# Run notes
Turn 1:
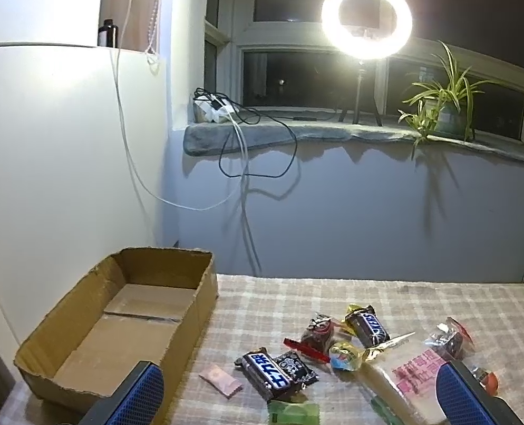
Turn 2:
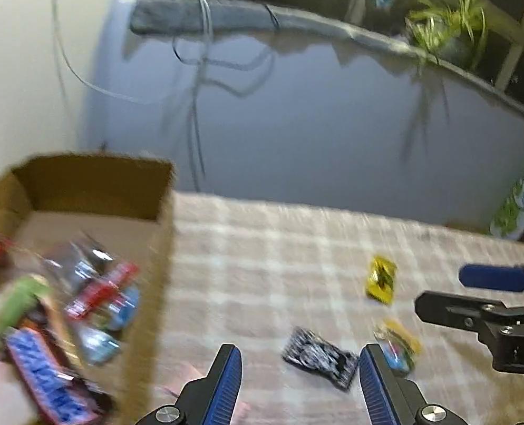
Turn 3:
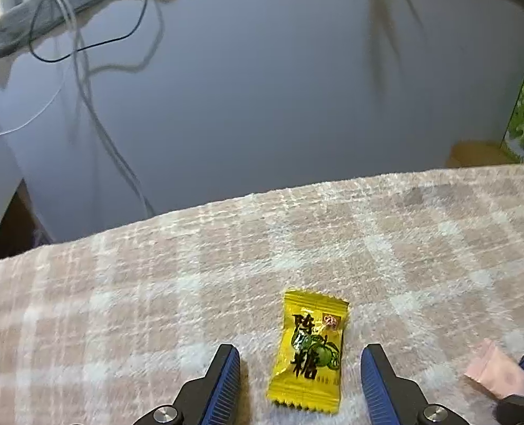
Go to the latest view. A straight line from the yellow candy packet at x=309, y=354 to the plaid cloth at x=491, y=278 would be 4.1 inches long.
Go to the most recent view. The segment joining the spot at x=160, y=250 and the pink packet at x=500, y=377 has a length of 6.4 inches.
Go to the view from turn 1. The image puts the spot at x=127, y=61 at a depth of 20.7 inches.
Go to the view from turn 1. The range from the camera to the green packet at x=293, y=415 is 8.9 inches.
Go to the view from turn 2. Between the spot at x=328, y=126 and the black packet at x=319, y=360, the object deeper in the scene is the spot at x=328, y=126.
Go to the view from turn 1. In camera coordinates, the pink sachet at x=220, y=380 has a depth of 10.8 inches.
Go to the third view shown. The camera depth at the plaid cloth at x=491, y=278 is 5.1 inches.
